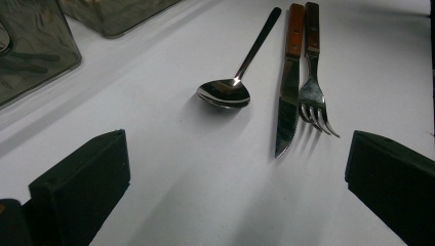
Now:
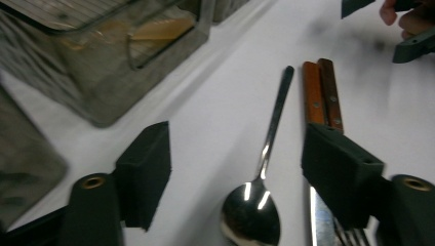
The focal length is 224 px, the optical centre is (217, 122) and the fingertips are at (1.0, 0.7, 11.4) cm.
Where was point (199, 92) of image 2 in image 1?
[193, 22]
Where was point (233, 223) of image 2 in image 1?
[209, 91]
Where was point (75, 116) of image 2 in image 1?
[89, 30]
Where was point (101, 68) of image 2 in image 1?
out of view
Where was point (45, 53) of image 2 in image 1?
out of view
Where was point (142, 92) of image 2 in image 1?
[144, 18]
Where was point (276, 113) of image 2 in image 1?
[261, 37]
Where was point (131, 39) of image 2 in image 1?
out of view
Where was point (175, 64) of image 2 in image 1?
[175, 1]
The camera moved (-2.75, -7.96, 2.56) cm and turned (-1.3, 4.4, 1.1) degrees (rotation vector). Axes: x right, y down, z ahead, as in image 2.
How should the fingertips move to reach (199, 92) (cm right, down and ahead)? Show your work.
In image 1: (193, 22)
Lens distortion: small
Corrected for the turn = (193, 22) rotated by (1.3, -4.4, -1.1) degrees = (173, 15)
Disparity in y = 15 − 92 = -77 px
Pixels from centre = 15 − 122 = -107 px
Depth = (focal length × move down − pixels from centre × move ahead) / disparity = (224 × (-7.96) − (-107) × 2.56) / (-77) = (-1783.04 − (-273.92)) / (-77) = -1509.12 / (-77) = 19.6 cm
Right of the camera = (x − centre x) × depth / focal length = (199 − 217) × 19.6 / 224 = -1.6 cm
Down from the camera = (y − centre y) × depth / focal length = (92 − 122) × 19.6 / 224 = -2.6 cm
Offset = (right, down, depth) − fingertips = (-1.6, -2.6, 19.6) − (1.0, 0.7, 11.4) = (-2.6, -3.3, 8.2) cm
Between the fingers? no
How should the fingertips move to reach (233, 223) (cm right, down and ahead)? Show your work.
In image 1: (209, 91)
Lens distortion: small
Corrected for the turn = (209, 91) rotated by (1.3, -4.4, -1.1) degrees = (191, 86)
Disparity in y = 86 − 223 = -137 px
Pixels from centre = 86 − 122 = -36 px
Depth = (focal length × move down − pixels from centre × move ahead) / disparity = (224 × (-7.96) − (-36) × 2.56) / (-137) = (-1783.04 − (-92.16)) / (-137) = -1690.88 / (-137) = 12.3 cm
Right of the camera = (x − centre x) × depth / focal length = (233 − 217) × 12.3 / 224 = 0.9 cm
Down from the camera = (y − centre y) × depth / focal length = (223 − 122) × 12.3 / 224 = 5.5 cm
Offset = (right, down, depth) − fingertips = (0.9, 5.5, 12.3) − (1.0, 0.7, 11.4) = (-0.1, 4.8, 0.9) cm
Between the fingers? no
